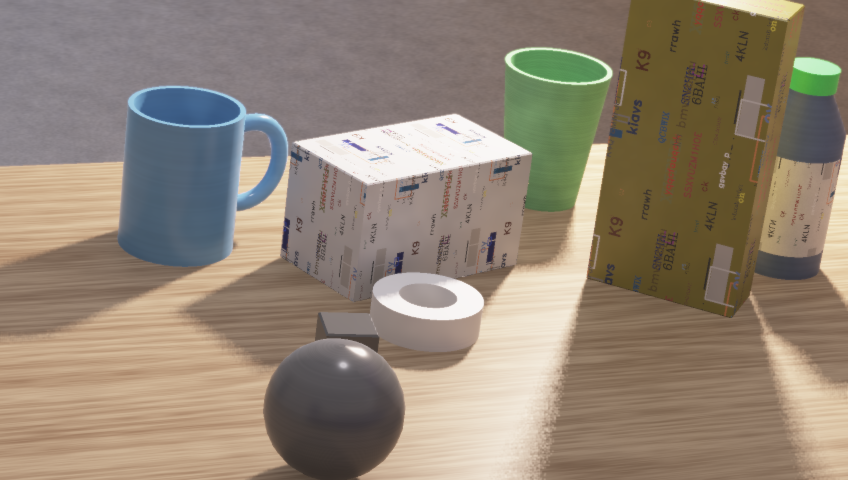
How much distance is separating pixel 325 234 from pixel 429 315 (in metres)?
0.092

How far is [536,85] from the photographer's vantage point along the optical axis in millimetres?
1421

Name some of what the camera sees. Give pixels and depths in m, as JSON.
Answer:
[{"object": "ball", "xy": [334, 409], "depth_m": 1.071}, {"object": "bottle", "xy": [803, 175], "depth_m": 1.379}]

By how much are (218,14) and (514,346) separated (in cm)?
259.3

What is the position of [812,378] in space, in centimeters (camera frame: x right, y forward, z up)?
(21.2, 128.1, -7.5)

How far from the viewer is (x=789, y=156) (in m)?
1.377

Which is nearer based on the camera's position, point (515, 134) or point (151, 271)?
point (151, 271)

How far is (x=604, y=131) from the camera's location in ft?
11.508

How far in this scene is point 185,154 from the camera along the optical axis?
129.0 centimetres

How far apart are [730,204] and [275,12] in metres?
2.587

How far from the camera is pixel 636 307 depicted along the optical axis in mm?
1341

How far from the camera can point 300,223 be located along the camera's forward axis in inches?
52.13

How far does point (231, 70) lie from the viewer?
355.7 cm

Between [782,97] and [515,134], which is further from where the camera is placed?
[515,134]

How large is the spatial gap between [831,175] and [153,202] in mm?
400

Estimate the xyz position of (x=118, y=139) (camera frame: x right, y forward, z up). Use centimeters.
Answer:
(-42.0, 323.5, 13.8)

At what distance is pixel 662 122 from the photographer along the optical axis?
1320mm

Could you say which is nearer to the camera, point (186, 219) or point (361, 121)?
point (186, 219)
